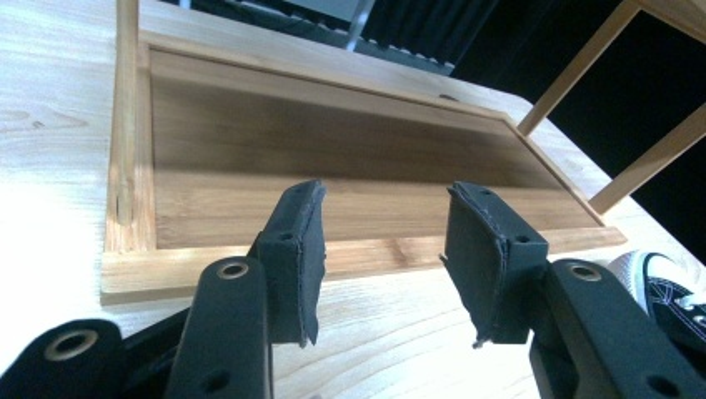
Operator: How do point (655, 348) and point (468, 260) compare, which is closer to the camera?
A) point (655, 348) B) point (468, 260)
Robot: A
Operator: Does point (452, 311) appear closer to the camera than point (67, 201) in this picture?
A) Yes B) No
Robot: B
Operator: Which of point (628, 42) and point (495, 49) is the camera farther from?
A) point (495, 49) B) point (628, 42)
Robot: A
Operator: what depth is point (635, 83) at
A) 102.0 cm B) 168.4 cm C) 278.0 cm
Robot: A
